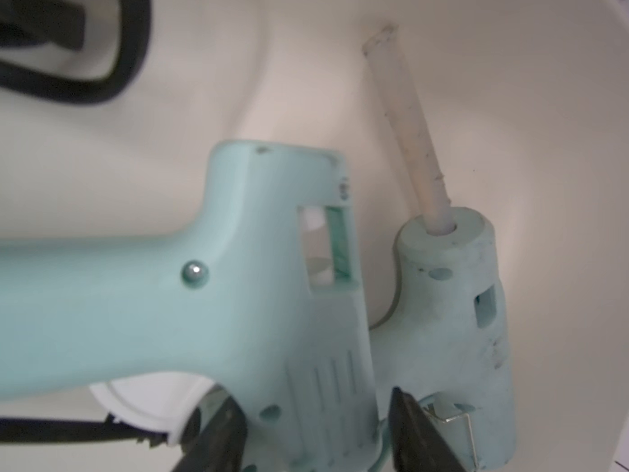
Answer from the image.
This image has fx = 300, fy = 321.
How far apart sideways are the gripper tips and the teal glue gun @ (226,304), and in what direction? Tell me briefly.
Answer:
2.4 cm to the left, more or less.
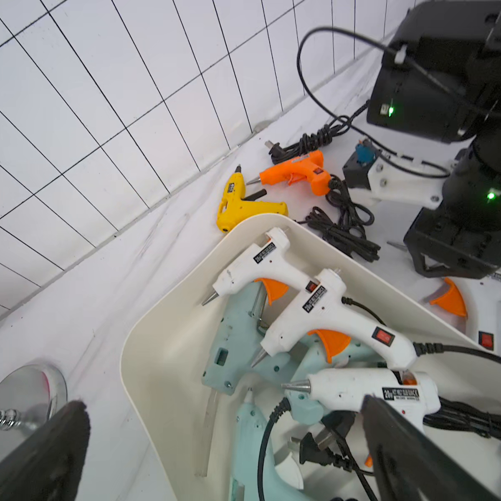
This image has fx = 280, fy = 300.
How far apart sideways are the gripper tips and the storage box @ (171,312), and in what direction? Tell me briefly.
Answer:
5.3 cm to the left, more or less.
